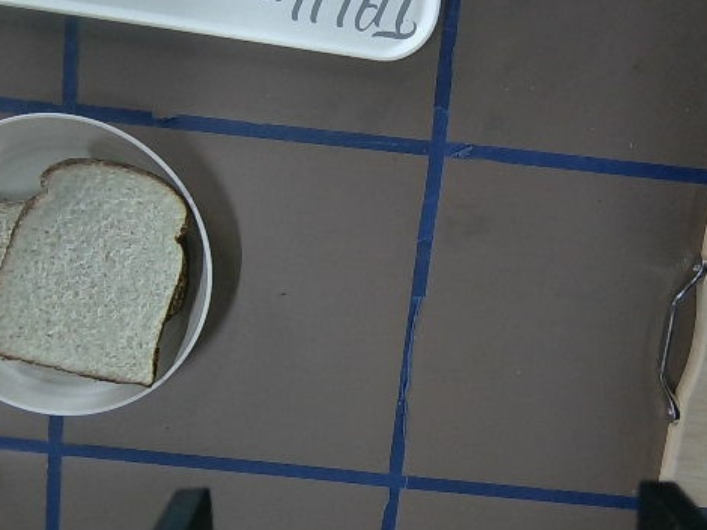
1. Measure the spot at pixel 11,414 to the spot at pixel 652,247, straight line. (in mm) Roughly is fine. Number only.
459
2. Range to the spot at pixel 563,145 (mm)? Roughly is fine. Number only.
459
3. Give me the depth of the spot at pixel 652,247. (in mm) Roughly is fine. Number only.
470
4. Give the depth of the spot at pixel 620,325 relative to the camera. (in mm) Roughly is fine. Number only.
480
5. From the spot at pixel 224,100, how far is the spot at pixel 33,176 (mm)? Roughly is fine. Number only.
136
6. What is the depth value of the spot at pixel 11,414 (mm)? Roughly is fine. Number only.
500
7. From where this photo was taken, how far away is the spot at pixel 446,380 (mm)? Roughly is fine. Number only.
490
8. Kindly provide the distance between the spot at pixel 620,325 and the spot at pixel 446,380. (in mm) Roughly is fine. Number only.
126
